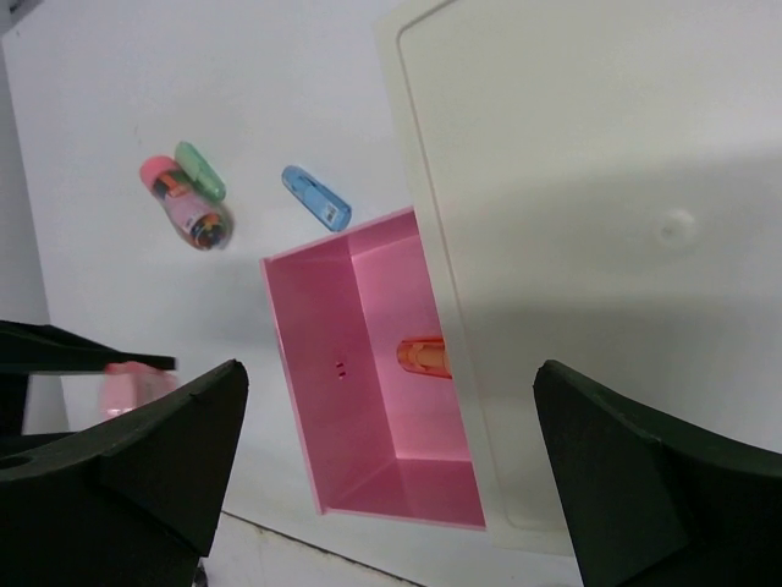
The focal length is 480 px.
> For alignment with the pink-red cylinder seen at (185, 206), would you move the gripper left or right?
left
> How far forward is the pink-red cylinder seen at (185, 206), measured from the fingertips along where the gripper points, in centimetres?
around 31 cm
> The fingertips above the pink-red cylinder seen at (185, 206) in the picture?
no
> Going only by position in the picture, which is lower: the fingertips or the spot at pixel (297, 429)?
the spot at pixel (297, 429)
